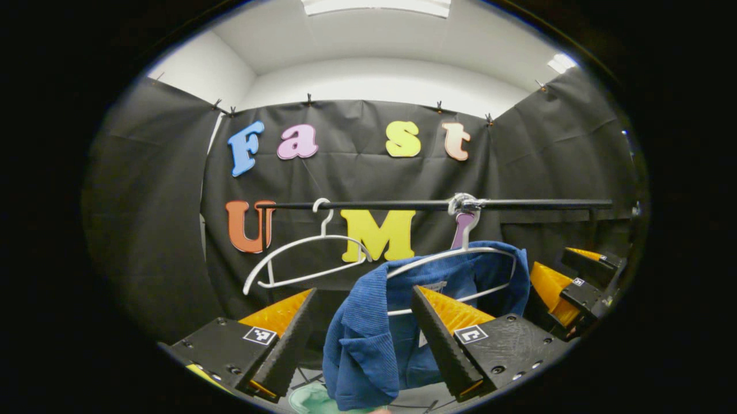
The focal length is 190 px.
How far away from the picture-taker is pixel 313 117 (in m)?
0.747

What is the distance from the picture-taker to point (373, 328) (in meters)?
0.154

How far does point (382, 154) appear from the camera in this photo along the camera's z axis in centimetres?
79.0

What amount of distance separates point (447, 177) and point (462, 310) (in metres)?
0.823

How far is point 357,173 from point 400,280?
62.4cm

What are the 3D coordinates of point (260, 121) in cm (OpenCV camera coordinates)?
(-53.6, -51.8, 71.4)

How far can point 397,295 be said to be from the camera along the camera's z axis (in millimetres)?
232

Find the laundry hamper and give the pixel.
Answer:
(308,398)

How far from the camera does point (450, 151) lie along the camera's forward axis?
81.6 centimetres

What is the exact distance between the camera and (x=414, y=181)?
800 mm

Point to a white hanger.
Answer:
(464, 250)

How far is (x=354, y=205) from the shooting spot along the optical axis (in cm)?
31.7

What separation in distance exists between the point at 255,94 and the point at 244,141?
108.6 cm

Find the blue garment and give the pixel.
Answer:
(368, 333)

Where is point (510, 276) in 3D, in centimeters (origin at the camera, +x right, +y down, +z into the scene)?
(24.6, 12.8, 22.3)

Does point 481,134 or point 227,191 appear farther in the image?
point 481,134

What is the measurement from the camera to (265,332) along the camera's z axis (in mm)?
64

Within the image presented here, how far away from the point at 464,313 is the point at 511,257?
222 mm

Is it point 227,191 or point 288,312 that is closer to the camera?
point 288,312

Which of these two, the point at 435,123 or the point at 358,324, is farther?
the point at 435,123

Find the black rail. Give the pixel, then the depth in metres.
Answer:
(403, 204), 0.274 metres
